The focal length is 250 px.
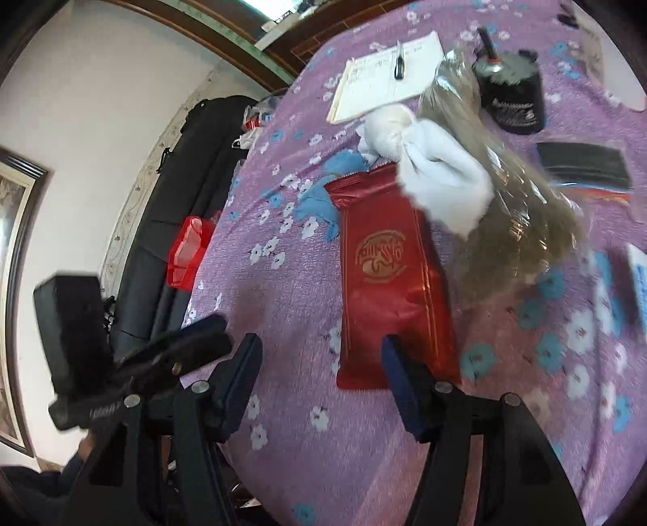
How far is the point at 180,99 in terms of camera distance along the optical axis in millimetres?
1094

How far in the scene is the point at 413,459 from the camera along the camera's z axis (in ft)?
0.388

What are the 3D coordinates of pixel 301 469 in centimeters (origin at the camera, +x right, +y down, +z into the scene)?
(-1.6, 16.6, 16.3)

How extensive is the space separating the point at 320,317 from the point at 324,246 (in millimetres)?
67

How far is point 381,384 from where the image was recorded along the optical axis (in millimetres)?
144

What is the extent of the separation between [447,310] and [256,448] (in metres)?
0.220

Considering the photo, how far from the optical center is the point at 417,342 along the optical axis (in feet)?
0.430

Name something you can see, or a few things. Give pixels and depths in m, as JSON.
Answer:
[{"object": "purple flowered tablecloth", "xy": [283, 425], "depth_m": 0.194}, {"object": "pen", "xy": [400, 68], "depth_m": 0.238}, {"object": "crumpled blue cloth", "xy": [320, 198], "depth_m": 0.261}, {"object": "red foil packet", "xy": [387, 279], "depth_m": 0.154}, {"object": "white sock", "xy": [440, 182], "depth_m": 0.111}]

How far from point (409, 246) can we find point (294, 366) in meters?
0.142

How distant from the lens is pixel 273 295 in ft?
0.856

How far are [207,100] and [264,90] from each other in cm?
47.1

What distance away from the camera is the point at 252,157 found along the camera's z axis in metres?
0.426

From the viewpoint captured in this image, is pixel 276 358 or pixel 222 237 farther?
pixel 222 237

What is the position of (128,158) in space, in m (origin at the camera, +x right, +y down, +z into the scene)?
(-1.083, -0.653, 0.976)

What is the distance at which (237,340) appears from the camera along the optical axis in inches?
11.01

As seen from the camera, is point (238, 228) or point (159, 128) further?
point (159, 128)

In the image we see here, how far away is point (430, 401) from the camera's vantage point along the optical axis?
0.232 feet

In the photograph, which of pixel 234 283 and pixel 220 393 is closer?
pixel 220 393
